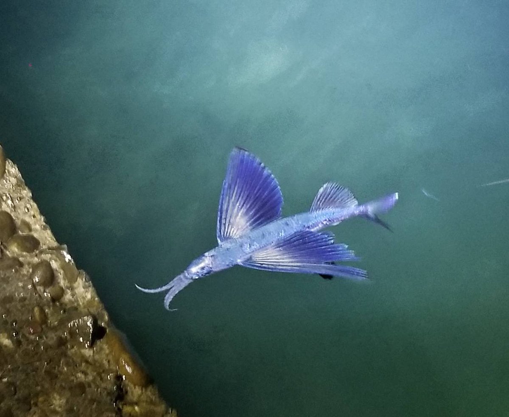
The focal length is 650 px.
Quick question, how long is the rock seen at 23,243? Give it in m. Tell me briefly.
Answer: That's around 0.018 m.
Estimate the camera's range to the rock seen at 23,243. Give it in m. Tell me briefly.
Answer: The camera is 0.355 m from the rock seen at 23,243.
